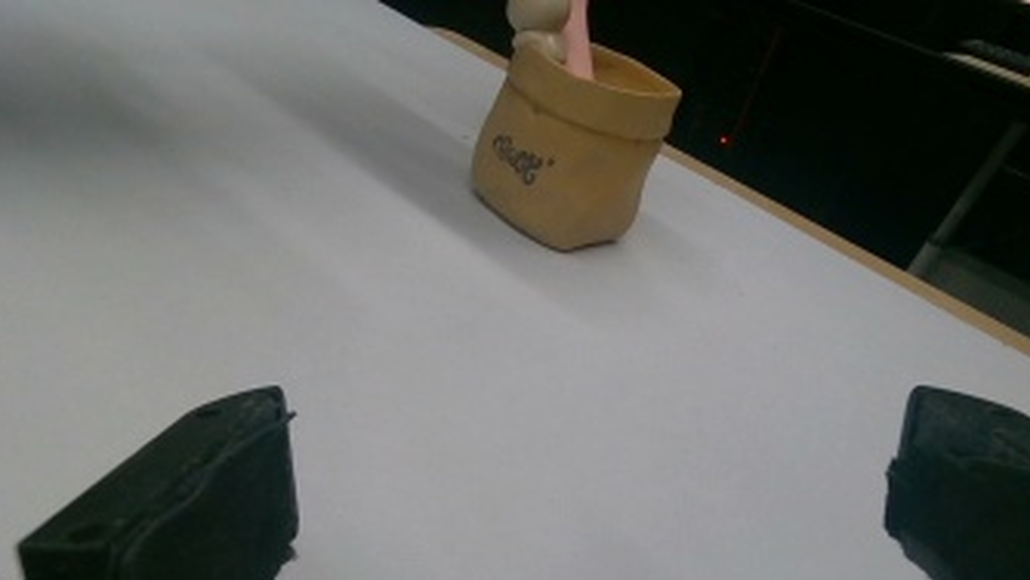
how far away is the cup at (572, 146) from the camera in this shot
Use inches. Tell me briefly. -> About 11.2 in.
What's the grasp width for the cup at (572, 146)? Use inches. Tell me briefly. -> It's about 3.0 in across.
